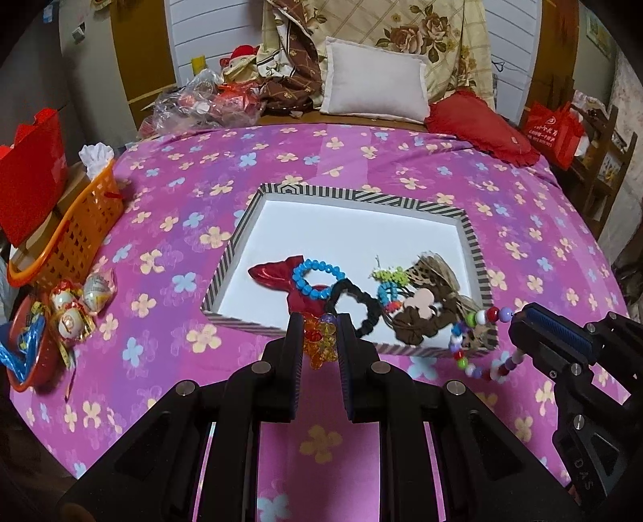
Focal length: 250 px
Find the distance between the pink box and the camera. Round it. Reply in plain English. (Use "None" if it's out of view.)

None

Where in the image do you see the black scrunchie, and how far from the camera (in centimetres)? (Use "None" if it's out of view.)

<354, 305>, 28 cm

Is a red bow in the frame?

yes

In this picture, how far from the camera is the striped-rim box at <354, 196>? Round it. Reply in plain English. (Use "None" if it's out of view.)

About 36 cm from the camera.

closer to camera: pixel <400, 396> or pixel <223, 161>? Reply in plain English.

Pixel <400, 396> is the nearer one.

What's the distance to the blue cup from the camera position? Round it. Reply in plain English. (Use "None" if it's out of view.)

None

Where in the image can you see a white pillow? (Use "None" if it's out of view.)

<376, 82>

